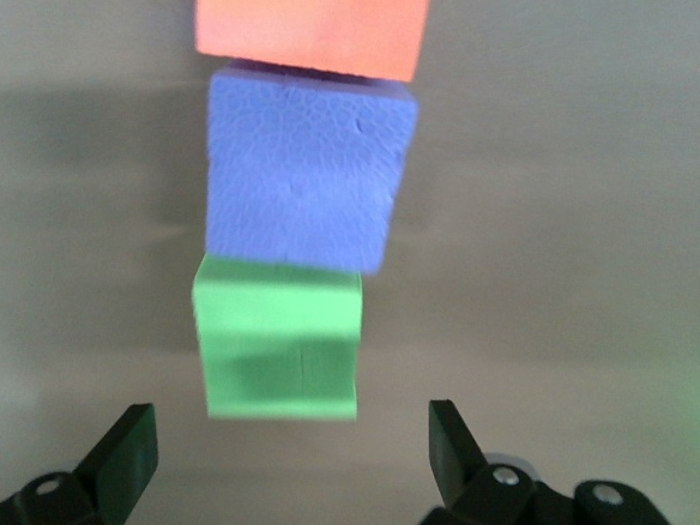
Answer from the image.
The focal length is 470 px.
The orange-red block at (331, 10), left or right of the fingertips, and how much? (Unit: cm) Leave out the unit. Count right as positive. +1.2
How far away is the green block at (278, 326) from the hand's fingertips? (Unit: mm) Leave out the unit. 33
